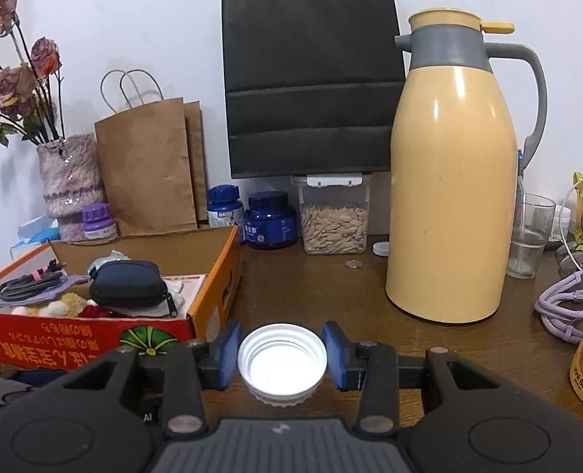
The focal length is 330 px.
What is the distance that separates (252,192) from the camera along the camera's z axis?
1.920 ft

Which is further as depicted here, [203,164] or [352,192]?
[203,164]

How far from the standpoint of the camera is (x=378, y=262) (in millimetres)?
453

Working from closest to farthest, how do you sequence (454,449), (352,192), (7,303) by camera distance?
1. (454,449)
2. (7,303)
3. (352,192)

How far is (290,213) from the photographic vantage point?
0.530m

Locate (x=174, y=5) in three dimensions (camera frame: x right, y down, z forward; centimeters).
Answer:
(-21.8, -44.5, 47.4)

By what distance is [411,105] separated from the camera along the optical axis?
0.277 m

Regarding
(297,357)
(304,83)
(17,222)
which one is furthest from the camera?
(17,222)

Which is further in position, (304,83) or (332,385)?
(304,83)

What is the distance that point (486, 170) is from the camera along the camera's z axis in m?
0.246

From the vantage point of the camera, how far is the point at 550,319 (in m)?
0.257

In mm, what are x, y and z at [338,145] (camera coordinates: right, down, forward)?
(64, -125, 428)

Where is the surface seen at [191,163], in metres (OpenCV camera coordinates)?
(-0.172, -0.126, 0.533)

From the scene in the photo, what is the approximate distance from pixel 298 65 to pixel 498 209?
1.034 ft

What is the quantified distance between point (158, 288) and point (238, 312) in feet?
0.382

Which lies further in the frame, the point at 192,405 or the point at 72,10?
the point at 72,10

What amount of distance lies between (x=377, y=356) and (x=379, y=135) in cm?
38.3

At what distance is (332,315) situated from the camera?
0.335 metres

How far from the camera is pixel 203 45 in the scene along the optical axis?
1.649ft

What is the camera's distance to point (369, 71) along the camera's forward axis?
0.393 meters

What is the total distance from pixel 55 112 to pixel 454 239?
755 mm

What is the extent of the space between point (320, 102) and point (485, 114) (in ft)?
0.772

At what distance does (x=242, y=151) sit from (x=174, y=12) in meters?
0.344
